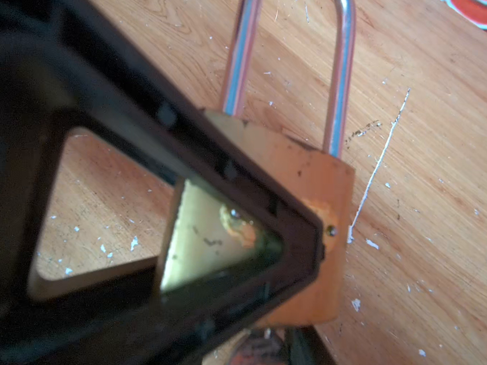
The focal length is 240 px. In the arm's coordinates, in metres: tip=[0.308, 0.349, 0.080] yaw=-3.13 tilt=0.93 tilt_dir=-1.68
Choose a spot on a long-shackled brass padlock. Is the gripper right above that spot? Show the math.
Long-shackled brass padlock: at (210, 241)
Going straight down, the gripper lands at: (226, 305)
Error right in the picture: about -0.014 m
Error up in the picture: about 0.014 m
Picture right, in the arm's axes = (cos(yaw), sin(yaw)) = (cos(-3.13), sin(-3.13)) = (-1.000, -0.012)
Picture up, in the arm's axes = (-sin(yaw), cos(yaw)) = (0.012, -1.000)
Move = error right * picture right + error up * picture up = -0.014 * (-1.000, -0.012) + 0.014 * (0.012, -1.000) = (0.014, -0.014) m
New position = tip + move = (0.308, 0.349) + (0.014, -0.014) = (0.322, 0.335) m
Distance to move = sqrt(0.014^2 + (-0.014)^2) = 0.01980 m
Lined up (within 0.02 m)? 0.01980 < 0.02, so yes
